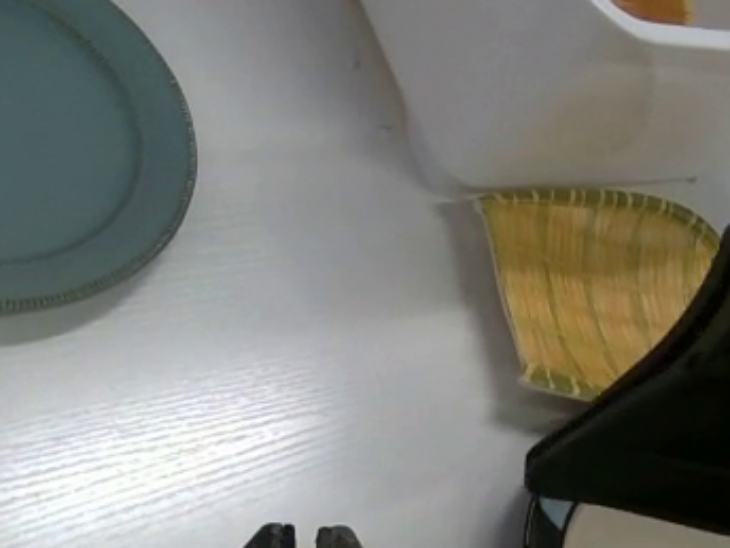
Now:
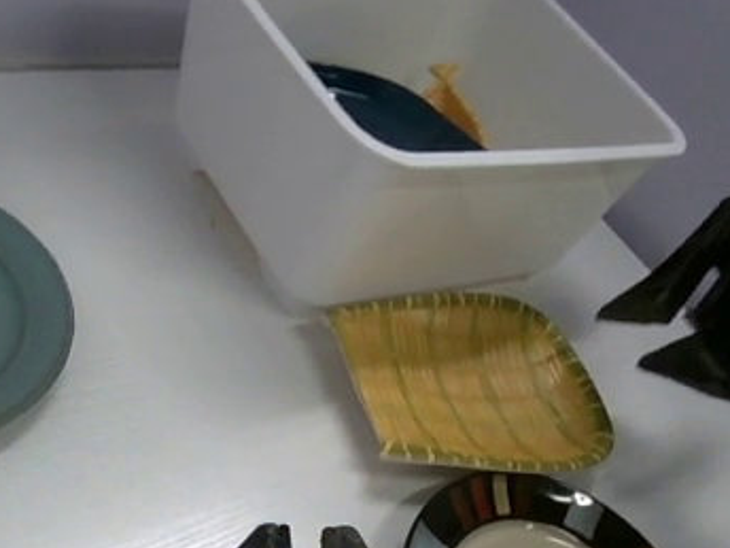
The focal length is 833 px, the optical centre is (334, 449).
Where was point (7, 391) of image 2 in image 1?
[114, 247]
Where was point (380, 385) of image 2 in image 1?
[528, 294]
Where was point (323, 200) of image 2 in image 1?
[513, 62]
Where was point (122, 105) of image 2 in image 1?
out of view
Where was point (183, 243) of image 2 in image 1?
[323, 84]
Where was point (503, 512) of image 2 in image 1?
hidden
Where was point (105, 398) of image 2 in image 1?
[220, 266]
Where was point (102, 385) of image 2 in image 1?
[219, 250]
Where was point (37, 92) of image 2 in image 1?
out of view
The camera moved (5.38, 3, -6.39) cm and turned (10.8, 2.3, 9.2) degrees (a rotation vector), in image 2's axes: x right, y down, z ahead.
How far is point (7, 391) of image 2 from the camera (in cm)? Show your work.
In image 1: (114, 247)
Lens distortion: small
With the camera's turn undone = (114, 247) rotated by (-10.8, -2.3, -9.2) degrees = (67, 445)
Disparity in x = 67 − 7 = 60 px
Pixels from centre = 67 − 334 = -267 px
Depth = (focal length × move right − pixels from centre × move ahead) / disparity = (833 × 5.38 − (-267) × (-6.39)) / 60 = (4481.54 − 1706.13) / 60 = 2775.41 / 60 = 46.3 cm
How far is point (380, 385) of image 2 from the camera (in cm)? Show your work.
In image 1: (528, 294)
Lens distortion: small
With the camera's turn undone = (528, 294) rotated by (-10.8, -2.3, -9.2) degrees = (476, 427)
Disparity in x = 476 − 380 = 96 px
Pixels from centre = 476 − 334 = 142 px
Depth = (focal length × move right − pixels from centre × move ahead) / disparity = (833 × 5.38 − 142 × (-6.39)) / 96 = (4481.54 − (-907.38)) / 96 = 5388.92 / 96 = 56.1 cm
